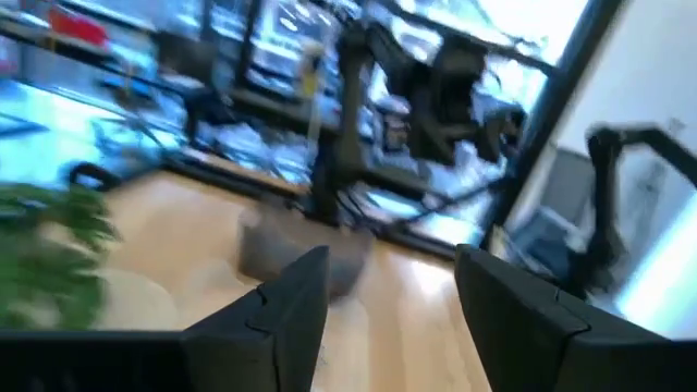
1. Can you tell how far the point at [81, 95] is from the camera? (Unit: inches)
117.0
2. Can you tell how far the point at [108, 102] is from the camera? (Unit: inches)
116.4
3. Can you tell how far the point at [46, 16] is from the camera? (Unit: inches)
80.9
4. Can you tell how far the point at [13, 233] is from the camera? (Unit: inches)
11.5
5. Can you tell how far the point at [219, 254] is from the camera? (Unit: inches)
21.7
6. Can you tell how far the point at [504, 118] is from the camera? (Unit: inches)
17.2
